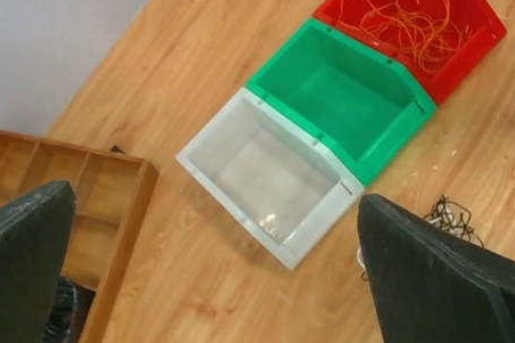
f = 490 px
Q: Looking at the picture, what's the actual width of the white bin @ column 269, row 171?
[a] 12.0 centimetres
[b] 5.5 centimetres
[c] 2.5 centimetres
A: [a]
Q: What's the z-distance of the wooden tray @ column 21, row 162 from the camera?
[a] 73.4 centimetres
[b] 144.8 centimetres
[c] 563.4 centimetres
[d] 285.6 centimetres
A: [a]
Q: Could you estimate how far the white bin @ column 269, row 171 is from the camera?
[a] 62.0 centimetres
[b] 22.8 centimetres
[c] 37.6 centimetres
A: [a]
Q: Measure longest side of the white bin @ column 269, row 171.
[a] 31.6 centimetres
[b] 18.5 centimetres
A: [b]
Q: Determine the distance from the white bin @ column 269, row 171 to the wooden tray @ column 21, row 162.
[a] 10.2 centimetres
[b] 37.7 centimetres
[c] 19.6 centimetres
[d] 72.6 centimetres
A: [b]
